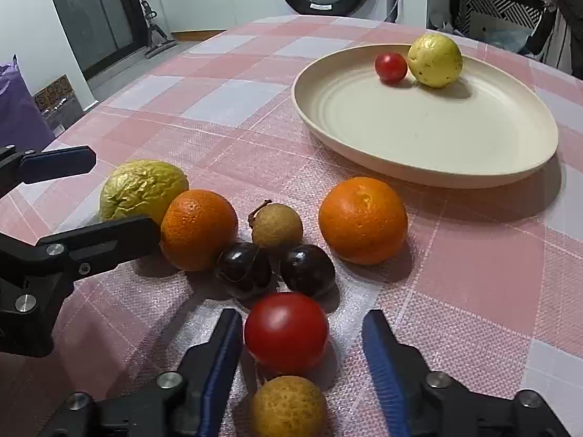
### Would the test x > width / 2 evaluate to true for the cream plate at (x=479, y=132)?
Yes.

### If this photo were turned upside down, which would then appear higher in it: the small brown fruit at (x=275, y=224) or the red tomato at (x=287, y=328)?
The red tomato.

